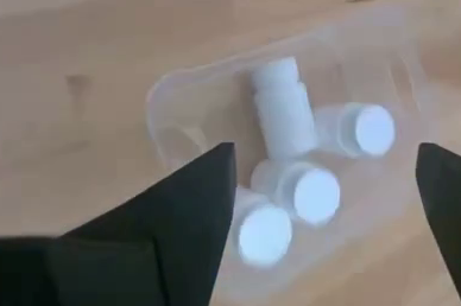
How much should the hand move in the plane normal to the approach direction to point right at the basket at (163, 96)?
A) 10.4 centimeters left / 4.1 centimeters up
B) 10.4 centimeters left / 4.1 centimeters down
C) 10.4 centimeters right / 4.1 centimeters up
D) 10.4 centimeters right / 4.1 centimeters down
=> B
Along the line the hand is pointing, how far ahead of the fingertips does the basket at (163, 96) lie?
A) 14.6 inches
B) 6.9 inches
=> B
